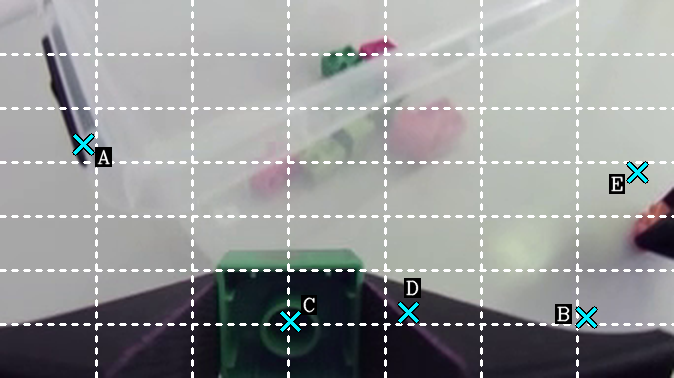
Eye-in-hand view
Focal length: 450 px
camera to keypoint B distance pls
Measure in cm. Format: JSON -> {"answer_cm": 29.5}
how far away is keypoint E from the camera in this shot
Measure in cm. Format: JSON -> {"answer_cm": 36.8}
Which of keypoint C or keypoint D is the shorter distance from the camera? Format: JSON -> {"answer": "keypoint D"}
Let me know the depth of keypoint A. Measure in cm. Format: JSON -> {"answer_cm": 14.5}
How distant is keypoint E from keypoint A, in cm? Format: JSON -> {"answer_cm": 45.0}
